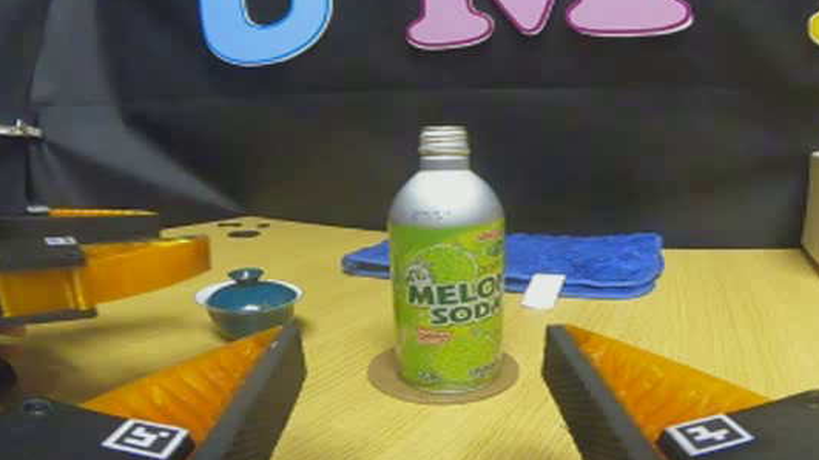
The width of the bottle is 6.2 cm.
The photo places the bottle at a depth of 23.6 cm.
